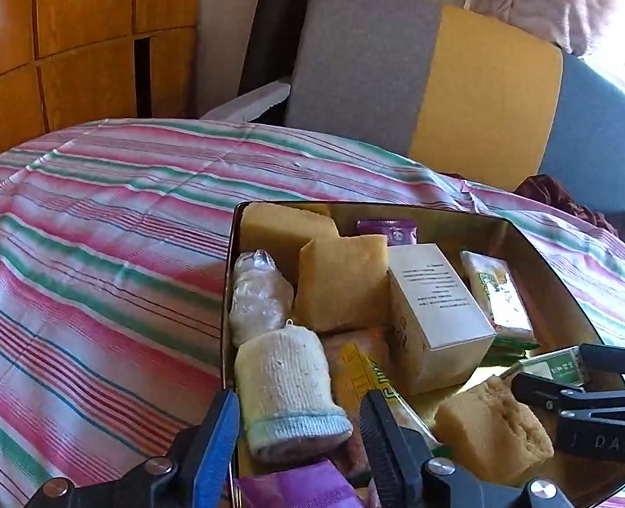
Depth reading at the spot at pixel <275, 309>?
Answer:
8.8 inches
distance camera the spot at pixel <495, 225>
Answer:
13.2 inches
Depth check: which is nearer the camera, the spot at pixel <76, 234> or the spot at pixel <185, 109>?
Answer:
the spot at pixel <76, 234>
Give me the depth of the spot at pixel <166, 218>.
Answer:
13.9 inches
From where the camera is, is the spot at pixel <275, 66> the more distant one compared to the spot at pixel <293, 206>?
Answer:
yes
